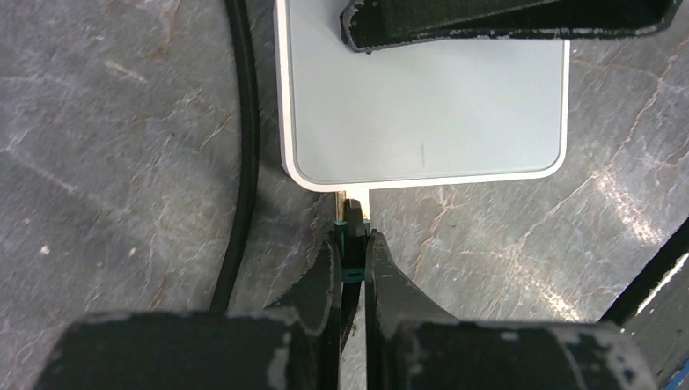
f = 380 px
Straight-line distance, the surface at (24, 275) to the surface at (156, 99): 7.4 centimetres.
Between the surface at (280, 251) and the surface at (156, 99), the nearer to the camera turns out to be the surface at (156, 99).
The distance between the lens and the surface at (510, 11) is 9.9 centimetres.
